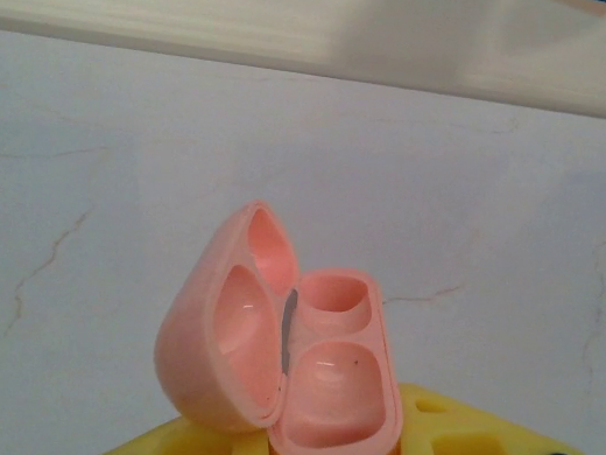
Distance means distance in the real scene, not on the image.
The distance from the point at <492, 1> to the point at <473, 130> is 144 mm.
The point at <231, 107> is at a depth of 429 mm.
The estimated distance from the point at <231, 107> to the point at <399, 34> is 221 mm.
